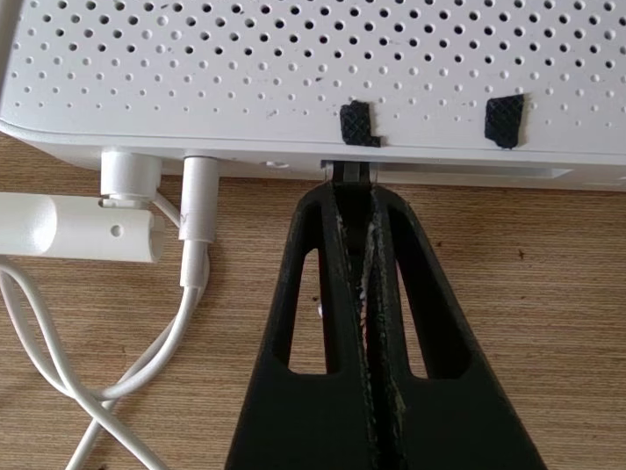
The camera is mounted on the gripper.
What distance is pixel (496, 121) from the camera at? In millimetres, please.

117 mm

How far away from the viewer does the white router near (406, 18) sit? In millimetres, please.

118 mm

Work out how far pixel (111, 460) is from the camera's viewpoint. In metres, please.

0.147 m

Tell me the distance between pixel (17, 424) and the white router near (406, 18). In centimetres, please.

14.0 cm

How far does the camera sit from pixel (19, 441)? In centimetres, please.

14.8 cm

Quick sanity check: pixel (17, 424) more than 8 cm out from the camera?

yes

